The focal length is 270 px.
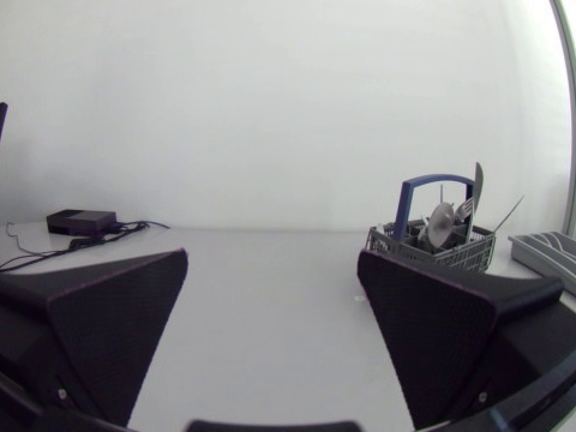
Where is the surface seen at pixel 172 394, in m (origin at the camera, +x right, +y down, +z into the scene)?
(-0.121, 0.197, 0.230)

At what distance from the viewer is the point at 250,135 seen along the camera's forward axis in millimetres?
753

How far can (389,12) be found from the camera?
2.168 feet

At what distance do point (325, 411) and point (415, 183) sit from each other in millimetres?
324

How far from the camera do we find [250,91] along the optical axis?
0.721m

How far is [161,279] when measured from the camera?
3.08 inches

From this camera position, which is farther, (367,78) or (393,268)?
(367,78)

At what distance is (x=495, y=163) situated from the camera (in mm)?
794

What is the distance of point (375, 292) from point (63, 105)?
1133 mm

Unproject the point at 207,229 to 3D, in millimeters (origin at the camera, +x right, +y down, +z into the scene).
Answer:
(-248, 44, 812)

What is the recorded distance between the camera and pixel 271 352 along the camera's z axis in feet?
1.050

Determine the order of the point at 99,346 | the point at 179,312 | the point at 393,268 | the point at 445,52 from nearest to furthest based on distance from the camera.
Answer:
1. the point at 99,346
2. the point at 393,268
3. the point at 179,312
4. the point at 445,52

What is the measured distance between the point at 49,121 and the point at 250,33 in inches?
32.85

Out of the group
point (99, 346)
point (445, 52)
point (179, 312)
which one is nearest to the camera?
point (99, 346)

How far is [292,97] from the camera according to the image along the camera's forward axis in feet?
2.395

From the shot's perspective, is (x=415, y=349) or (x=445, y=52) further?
(x=445, y=52)

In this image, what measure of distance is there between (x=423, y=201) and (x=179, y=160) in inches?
30.83

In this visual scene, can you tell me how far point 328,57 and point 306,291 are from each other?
0.648m

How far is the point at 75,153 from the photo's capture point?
73.8 centimetres

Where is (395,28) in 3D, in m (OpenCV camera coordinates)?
(0.360, -0.596, 0.676)

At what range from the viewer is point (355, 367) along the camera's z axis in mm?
289

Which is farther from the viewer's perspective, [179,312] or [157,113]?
[157,113]

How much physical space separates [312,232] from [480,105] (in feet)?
2.513
